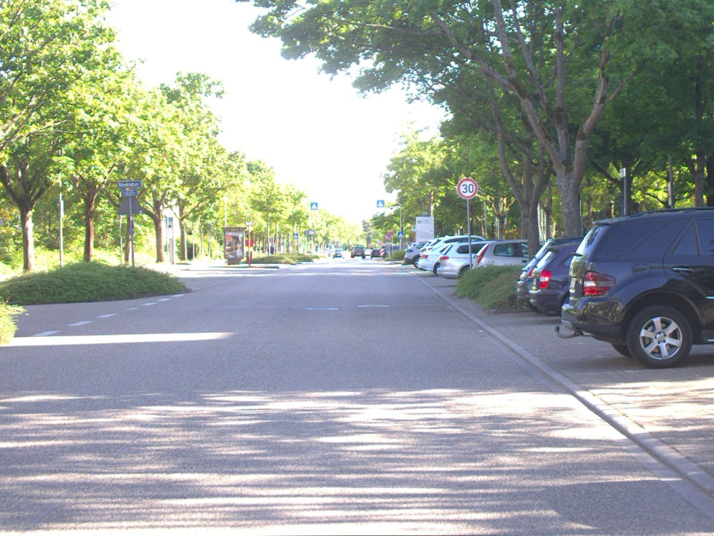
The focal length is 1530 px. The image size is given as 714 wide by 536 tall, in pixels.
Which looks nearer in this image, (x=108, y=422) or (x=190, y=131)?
(x=108, y=422)

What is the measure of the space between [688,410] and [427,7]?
17628mm

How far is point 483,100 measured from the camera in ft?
126

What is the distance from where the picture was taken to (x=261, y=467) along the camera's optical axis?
10.3 m

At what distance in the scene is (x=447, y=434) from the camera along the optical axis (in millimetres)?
11941

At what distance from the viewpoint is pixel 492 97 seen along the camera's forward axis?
40.3 metres

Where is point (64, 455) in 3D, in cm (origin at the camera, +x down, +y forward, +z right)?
(131, 1080, -206)

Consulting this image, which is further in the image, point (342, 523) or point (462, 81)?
point (462, 81)

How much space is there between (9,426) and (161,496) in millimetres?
3804

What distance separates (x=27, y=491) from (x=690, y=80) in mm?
32824

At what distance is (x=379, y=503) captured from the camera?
8.98 metres

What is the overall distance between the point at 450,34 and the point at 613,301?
15849 mm

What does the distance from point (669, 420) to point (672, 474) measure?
246 cm

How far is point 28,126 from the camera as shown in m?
50.2

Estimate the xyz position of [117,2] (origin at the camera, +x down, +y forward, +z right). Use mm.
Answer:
(-7595, 44144, -6896)

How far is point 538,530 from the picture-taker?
8.05m

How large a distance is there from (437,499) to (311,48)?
24416 mm

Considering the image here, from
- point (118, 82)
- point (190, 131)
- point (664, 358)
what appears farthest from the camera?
point (190, 131)

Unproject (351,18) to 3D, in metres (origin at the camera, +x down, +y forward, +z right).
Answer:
(-5.09, 31.43, -0.11)

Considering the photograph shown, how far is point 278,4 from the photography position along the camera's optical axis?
30.6 m

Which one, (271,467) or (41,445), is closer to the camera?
(271,467)

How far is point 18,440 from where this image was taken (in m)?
11.6

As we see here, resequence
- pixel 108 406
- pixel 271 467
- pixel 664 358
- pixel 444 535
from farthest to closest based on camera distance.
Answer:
pixel 664 358, pixel 108 406, pixel 271 467, pixel 444 535
